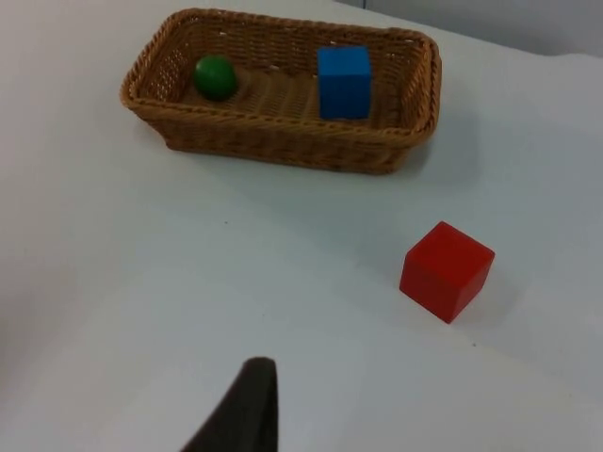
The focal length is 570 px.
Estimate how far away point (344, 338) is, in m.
0.44
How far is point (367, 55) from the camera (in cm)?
56.7
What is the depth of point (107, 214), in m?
0.53
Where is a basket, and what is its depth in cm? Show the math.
Location: (283, 145)
Endpoints: (127, 74), (438, 107)
Span in the image = sqrt((438 - 127)^2 + (107 - 74)^2) = 313 px
Physical span ≈ 29.5 cm
Distance = focal length * physical span / span in the image = 570 * 29.5 / 313 = 53.7 cm
